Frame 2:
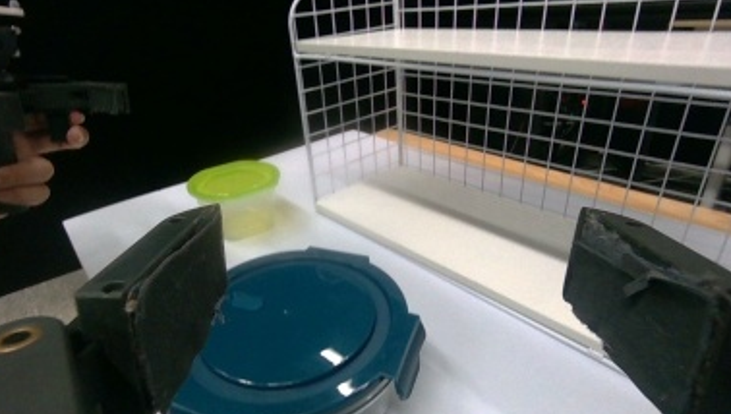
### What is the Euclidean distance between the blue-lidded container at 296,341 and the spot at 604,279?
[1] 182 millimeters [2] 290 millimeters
[1]

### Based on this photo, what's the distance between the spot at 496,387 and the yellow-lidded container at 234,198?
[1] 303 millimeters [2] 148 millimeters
[1]

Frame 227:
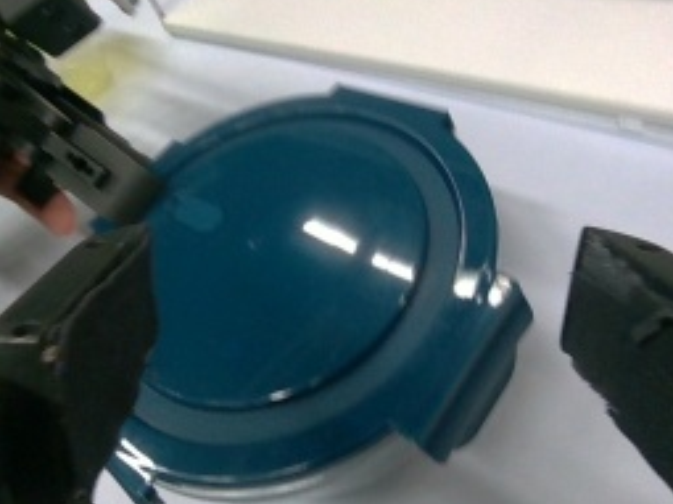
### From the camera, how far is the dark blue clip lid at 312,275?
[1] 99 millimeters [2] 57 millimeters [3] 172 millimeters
[3]

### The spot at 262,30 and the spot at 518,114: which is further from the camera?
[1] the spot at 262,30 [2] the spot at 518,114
[1]

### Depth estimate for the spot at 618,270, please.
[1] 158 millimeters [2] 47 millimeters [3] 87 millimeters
[3]

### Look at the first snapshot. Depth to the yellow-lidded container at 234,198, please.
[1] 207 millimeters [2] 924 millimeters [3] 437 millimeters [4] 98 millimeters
[3]

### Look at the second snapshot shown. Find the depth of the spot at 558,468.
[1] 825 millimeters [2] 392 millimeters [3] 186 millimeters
[3]

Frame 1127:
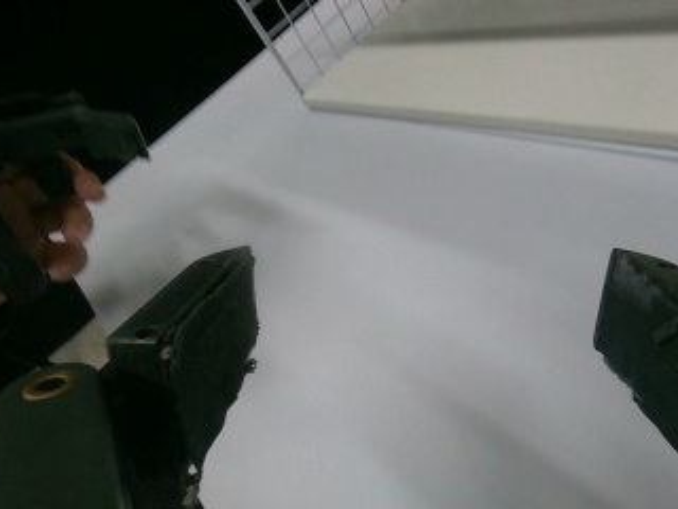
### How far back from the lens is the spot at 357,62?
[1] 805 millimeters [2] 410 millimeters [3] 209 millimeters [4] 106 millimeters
[2]

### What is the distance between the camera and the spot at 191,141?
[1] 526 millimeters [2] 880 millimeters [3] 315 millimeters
[1]

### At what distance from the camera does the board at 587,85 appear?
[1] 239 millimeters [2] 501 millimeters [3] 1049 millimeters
[1]

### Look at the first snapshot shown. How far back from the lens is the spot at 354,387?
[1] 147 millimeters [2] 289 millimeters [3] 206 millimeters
[3]

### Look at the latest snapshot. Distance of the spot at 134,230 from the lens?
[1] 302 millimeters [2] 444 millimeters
[2]

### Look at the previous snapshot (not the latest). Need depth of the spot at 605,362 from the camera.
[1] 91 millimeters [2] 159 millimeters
[1]

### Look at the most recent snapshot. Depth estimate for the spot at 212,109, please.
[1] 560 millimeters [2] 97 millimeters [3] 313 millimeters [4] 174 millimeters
[1]

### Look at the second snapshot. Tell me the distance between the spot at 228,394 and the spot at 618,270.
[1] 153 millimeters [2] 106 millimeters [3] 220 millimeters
[2]

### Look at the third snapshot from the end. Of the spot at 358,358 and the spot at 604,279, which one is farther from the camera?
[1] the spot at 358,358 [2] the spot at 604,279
[1]

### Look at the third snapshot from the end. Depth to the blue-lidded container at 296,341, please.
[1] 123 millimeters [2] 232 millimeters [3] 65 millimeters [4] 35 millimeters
[2]

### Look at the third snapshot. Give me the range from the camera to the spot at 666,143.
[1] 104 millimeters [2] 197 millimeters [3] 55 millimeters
[2]

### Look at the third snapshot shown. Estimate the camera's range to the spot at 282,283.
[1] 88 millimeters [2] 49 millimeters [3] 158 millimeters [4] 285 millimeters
[4]

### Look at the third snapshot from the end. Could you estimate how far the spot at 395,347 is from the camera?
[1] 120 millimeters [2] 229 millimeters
[2]

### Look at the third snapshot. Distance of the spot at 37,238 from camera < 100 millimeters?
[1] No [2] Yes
[1]

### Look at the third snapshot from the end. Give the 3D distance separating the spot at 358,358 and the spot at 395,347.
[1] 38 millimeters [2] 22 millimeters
[2]

